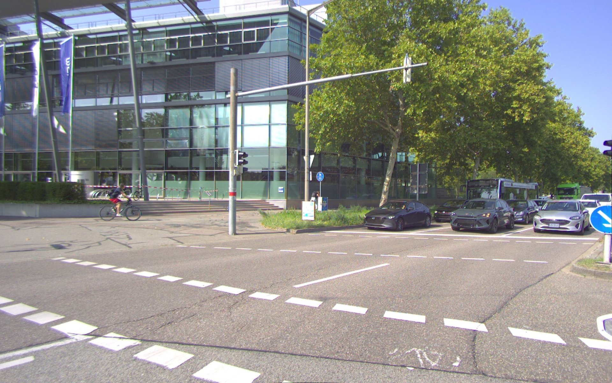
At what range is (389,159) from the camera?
21297 millimetres

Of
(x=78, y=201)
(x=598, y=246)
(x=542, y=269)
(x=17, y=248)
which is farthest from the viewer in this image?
(x=78, y=201)

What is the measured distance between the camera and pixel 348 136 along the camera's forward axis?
24393 millimetres

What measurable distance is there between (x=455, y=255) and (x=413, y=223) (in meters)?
8.94

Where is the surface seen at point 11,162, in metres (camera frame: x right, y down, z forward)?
(-31.63, -3.20, 33.41)

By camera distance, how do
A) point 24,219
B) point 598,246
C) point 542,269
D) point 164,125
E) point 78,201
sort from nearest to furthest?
point 542,269
point 598,246
point 24,219
point 78,201
point 164,125

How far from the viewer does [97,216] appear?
15195mm

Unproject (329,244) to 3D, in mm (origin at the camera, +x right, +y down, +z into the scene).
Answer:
(666, 1515, 9714)

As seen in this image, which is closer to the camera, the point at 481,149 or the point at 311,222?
the point at 311,222

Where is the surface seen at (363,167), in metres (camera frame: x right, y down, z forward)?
(7.24, -3.30, 41.00)

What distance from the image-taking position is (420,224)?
54.4 feet

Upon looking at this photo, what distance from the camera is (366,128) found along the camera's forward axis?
24.7 meters

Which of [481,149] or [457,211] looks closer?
[457,211]

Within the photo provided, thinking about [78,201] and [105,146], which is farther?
[105,146]

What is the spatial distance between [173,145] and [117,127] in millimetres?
6552

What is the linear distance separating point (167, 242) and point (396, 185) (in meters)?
49.5

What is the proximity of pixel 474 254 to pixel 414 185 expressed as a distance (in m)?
17.1

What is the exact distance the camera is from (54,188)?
17231 millimetres

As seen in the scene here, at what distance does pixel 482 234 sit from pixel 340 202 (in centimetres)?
1077

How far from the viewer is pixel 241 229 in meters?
13.0

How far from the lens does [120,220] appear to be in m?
14.5

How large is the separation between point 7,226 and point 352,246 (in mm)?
12586

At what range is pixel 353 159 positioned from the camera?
4761cm
